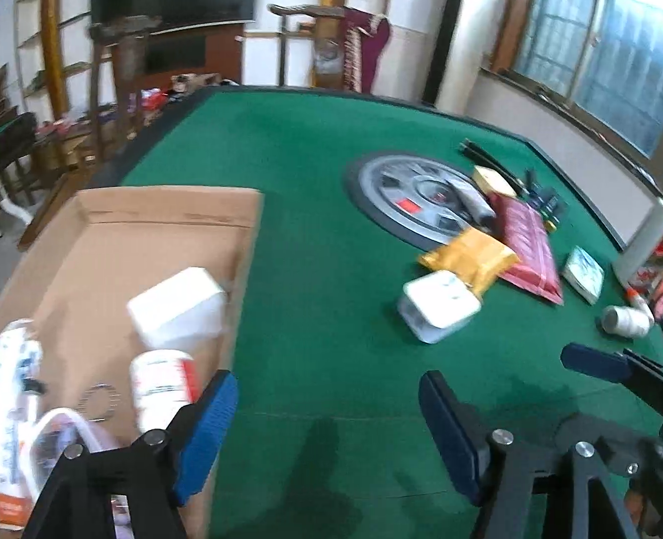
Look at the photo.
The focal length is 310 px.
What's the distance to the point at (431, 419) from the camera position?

It's about 9.4 centimetres away.

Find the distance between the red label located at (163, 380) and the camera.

Estimated at 12.7 centimetres.

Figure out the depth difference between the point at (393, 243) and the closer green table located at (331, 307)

5.9 centimetres.

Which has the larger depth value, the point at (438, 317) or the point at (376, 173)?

The point at (376, 173), I'd say.

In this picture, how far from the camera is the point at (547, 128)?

120.5 centimetres or so.

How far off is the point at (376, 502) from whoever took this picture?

13.0 centimetres.

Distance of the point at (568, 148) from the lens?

That's 108.9 centimetres.

